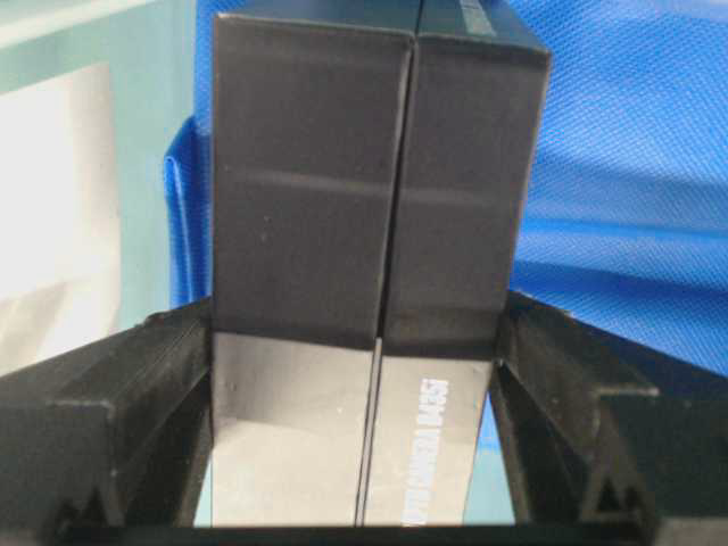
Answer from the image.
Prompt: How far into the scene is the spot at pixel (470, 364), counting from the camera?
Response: 131 millimeters

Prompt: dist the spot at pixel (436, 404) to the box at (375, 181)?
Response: 44 millimeters

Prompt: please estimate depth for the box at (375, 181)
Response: 117 millimeters

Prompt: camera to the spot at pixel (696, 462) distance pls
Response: 80 millimeters

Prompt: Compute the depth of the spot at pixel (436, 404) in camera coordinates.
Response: 136 millimeters

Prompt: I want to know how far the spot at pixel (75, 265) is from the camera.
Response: 163 millimeters

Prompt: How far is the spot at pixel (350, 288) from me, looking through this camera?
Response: 126 millimeters

